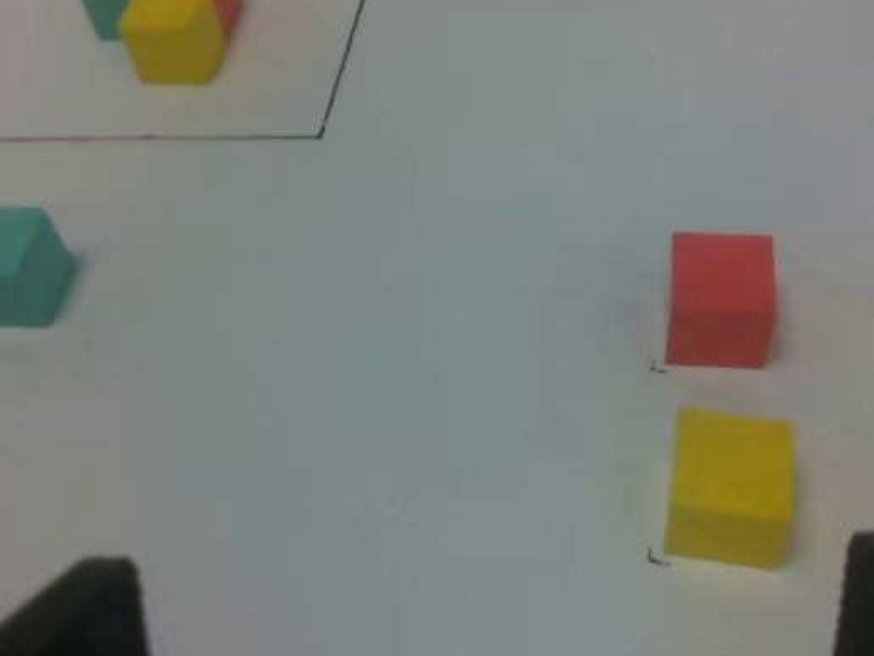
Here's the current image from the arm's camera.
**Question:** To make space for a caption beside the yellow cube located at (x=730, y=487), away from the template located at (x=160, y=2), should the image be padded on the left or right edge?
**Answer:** Right.

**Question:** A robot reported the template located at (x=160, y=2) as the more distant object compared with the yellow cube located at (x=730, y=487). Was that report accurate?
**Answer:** Yes.

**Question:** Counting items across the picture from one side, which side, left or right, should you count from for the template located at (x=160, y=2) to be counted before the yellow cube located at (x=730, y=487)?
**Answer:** Left.

